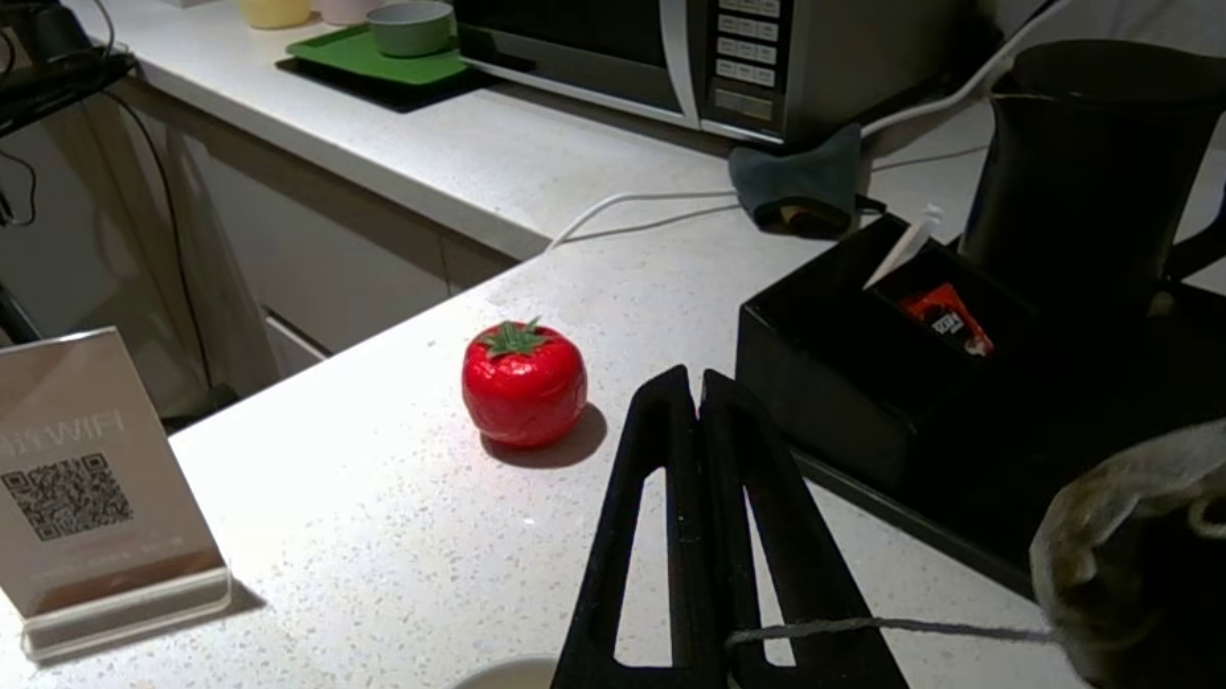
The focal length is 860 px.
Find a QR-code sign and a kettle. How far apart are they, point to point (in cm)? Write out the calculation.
QR-code sign: at (70, 497), depth ≈ 40.6 cm
Kettle: at (1111, 105), depth ≈ 46.6 cm
Gap across the image ≈ 57.4 cm
Depth gap = 46.6 - 40.6 = 6.0 cm
Total distance = sqrt(gap across the image^2 + depth gap^2) = sqrt(57.4^2 + 6.0^2) = 57.7 cm
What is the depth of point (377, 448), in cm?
54.5
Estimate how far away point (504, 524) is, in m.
0.493
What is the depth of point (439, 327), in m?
0.650
